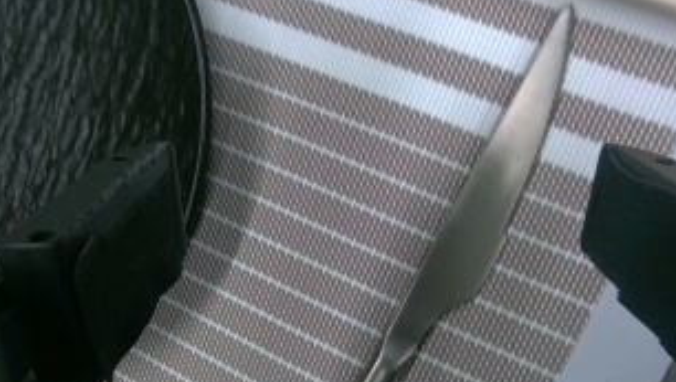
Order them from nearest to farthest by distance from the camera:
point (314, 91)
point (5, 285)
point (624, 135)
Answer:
point (5, 285) → point (624, 135) → point (314, 91)

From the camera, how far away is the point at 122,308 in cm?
7.6

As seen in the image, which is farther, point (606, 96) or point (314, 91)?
point (314, 91)

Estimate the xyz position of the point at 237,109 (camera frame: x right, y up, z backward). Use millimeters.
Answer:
(-37, 30, -177)

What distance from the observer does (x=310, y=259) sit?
0.173 metres

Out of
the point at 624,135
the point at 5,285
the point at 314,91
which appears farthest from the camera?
the point at 314,91

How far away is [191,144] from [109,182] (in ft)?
0.282

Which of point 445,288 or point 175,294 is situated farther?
point 175,294

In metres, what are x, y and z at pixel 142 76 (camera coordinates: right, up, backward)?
(-0.070, 0.041, -0.172)

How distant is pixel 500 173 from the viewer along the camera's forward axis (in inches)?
6.06

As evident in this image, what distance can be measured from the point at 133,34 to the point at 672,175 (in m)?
0.168

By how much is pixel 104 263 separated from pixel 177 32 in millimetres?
115

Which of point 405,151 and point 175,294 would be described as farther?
point 175,294

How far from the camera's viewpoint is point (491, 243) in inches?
6.14

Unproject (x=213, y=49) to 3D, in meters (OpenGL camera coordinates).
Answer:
(-0.046, 0.053, -0.179)

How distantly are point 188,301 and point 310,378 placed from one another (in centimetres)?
5.5

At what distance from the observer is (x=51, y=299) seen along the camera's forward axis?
64 mm

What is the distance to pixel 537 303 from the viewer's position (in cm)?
15.4

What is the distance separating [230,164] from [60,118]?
0.069m

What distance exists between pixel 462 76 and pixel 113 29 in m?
0.125

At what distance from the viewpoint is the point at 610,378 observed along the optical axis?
0.150 m

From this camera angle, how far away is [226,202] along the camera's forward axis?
0.591 ft

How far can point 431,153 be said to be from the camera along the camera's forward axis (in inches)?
6.33
